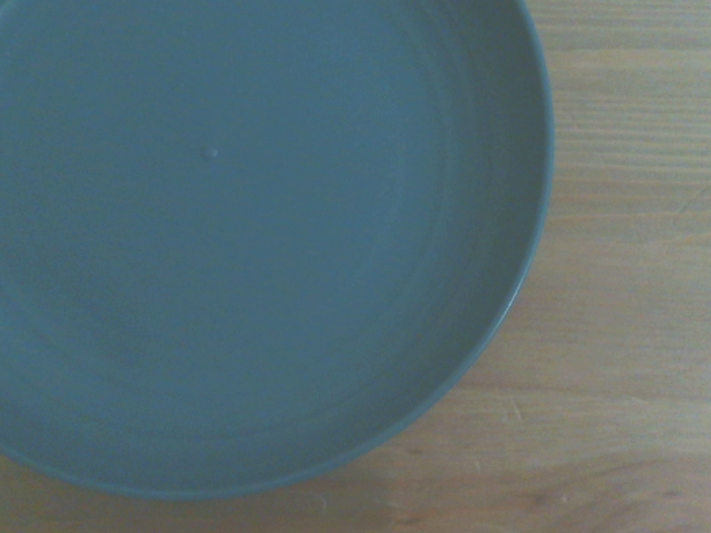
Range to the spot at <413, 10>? About 25.0cm
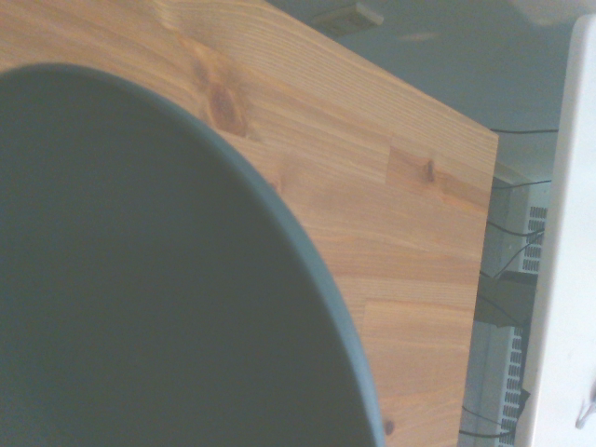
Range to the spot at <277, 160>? About 38.1cm
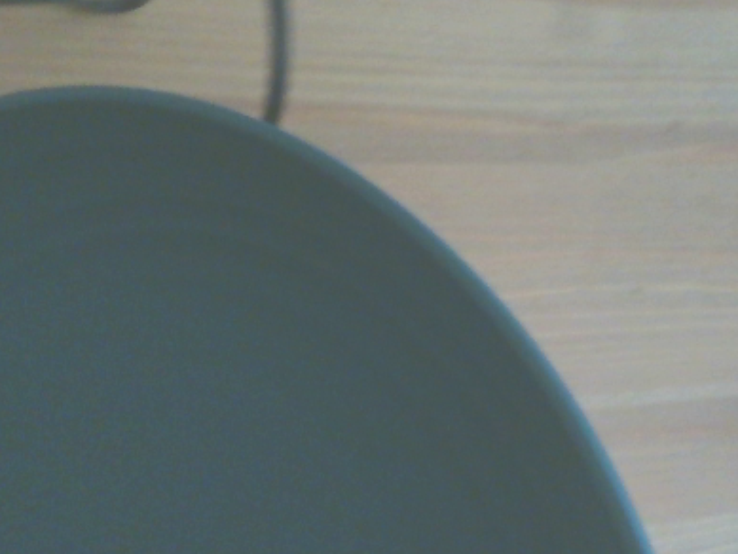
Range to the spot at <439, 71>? About 42.0cm
